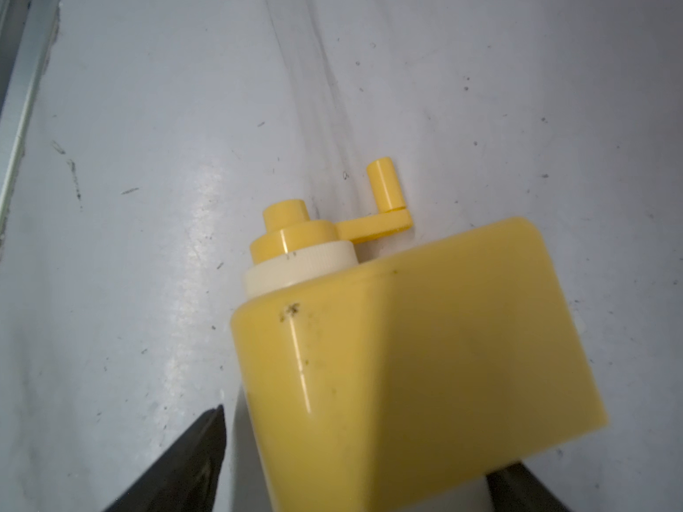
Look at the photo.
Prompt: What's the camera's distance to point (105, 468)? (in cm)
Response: In camera coordinates, point (105, 468) has a depth of 9.9 centimetres.

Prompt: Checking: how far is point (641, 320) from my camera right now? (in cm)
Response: The camera depth at point (641, 320) is 12.5 centimetres.

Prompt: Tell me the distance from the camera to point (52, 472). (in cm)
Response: Seen from the camera, point (52, 472) lies at a depth of 9.7 centimetres.

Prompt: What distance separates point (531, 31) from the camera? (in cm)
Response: Measured from the camera, point (531, 31) is 13.5 centimetres away.

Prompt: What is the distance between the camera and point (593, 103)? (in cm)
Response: From the lens, point (593, 103) is about 13.4 centimetres away.

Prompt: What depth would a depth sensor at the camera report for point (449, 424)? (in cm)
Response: From the lens, point (449, 424) is about 6.5 centimetres away.

